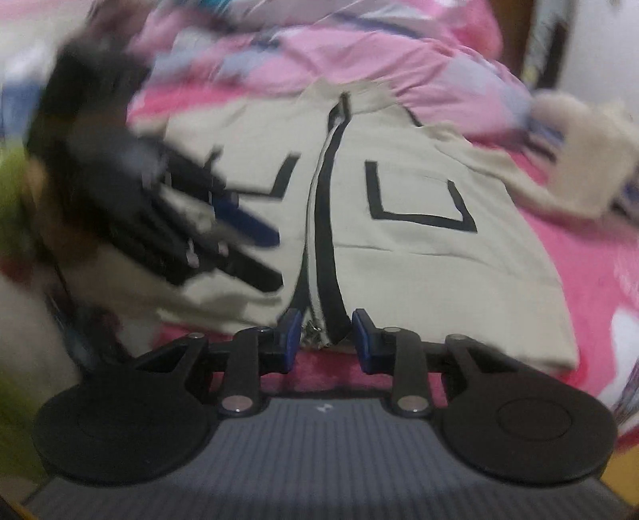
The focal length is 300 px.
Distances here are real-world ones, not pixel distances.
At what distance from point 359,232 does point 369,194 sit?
0.073 m

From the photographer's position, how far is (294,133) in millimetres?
442

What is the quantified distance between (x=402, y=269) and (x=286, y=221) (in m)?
0.109

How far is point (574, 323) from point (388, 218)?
0.224 meters

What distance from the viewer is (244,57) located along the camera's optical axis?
640mm

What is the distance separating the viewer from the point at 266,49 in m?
0.662

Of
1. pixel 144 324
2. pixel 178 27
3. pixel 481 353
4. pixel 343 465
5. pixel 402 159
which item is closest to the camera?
pixel 343 465

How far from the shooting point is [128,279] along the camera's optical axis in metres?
0.187

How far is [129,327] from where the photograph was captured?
175mm

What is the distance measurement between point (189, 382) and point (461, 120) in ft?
2.055

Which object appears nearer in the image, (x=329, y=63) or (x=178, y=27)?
(x=329, y=63)

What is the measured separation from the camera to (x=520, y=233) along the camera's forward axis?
282 millimetres

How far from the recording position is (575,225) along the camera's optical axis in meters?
0.333

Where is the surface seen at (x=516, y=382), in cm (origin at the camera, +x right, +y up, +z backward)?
(4.7, -3.2, -5.8)

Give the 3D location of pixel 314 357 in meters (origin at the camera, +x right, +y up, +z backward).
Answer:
(-0.007, -0.067, -0.181)

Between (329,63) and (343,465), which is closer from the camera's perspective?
(343,465)

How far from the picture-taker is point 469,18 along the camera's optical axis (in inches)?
22.51
